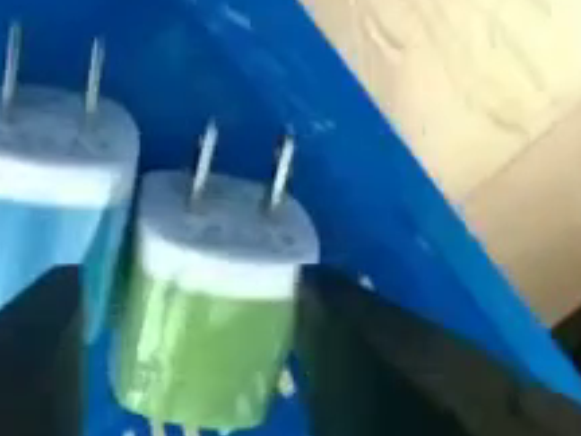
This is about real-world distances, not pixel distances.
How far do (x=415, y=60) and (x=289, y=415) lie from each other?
0.067 m

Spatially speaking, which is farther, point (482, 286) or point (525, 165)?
point (525, 165)

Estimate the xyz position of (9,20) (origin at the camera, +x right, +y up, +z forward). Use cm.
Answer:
(-4.7, 3.4, 14.1)

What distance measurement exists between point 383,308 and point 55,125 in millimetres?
65

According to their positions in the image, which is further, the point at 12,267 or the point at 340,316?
the point at 12,267

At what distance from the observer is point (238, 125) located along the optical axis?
160 millimetres

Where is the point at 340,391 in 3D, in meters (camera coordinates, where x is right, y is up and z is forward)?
(0.004, -0.018, 0.094)

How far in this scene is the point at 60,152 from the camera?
0.127 meters

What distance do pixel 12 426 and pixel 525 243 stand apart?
14.0cm

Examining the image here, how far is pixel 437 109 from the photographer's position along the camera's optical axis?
169 millimetres

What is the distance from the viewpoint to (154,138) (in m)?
0.158

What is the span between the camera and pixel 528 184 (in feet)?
0.593

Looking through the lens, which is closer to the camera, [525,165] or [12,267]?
[12,267]

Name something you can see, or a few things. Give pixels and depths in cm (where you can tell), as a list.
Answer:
- green plug (213, 308)
- blue plug (28, 211): 12.5 cm

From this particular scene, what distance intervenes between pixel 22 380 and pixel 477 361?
0.041 m

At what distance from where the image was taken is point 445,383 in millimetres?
79

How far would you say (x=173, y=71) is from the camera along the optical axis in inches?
5.99

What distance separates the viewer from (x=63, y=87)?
0.148m
